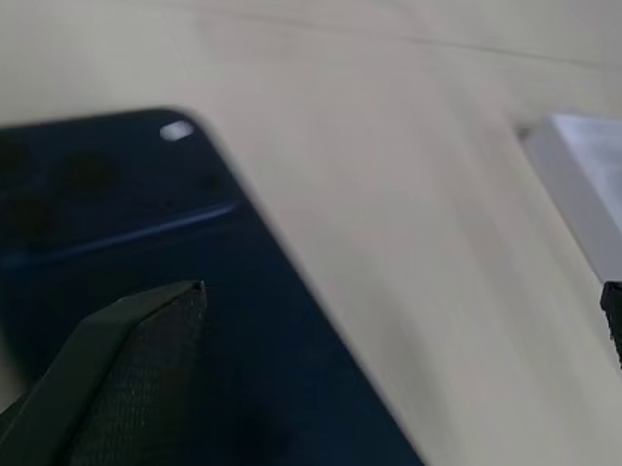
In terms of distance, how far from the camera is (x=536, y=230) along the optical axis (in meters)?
0.245

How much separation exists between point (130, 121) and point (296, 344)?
0.079 meters

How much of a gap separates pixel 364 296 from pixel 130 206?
7.3 centimetres

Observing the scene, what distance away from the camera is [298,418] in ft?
0.459

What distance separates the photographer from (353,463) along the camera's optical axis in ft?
0.456

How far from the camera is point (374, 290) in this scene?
0.186 m

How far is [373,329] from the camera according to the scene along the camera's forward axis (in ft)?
0.580

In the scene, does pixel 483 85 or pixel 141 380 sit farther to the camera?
pixel 483 85

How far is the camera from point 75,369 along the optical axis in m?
0.068

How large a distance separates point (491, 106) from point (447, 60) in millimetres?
33

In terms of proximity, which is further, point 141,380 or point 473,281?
point 473,281

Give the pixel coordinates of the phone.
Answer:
[217,384]

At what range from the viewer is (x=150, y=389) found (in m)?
0.077

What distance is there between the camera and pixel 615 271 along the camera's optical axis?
0.250m

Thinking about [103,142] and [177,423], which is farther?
[103,142]

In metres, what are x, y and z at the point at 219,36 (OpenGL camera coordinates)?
(-0.035, 0.076, -0.232)

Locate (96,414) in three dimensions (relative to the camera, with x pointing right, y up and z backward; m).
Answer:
(-0.022, -0.019, -0.063)

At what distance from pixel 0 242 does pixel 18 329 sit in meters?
0.022
